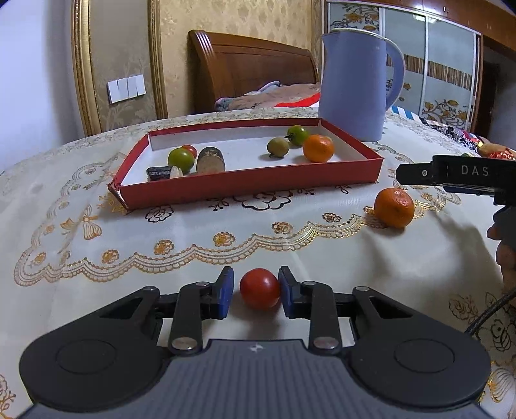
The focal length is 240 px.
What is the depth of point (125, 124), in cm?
85.1
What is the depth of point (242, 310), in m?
0.152
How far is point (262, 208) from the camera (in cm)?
25.0
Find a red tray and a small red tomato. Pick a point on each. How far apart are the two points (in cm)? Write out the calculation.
Red tray: at (252, 187), depth ≈ 26.1 cm
Small red tomato: at (260, 293), depth ≈ 13.3 cm
Offset across the image ≈ 7.5 cm
Depth offset = 26.1 - 13.3 = 12.8 cm
Distance = sqrt(offset across the image^2 + depth offset^2) = sqrt(7.5^2 + 12.8^2) = 14.8 cm
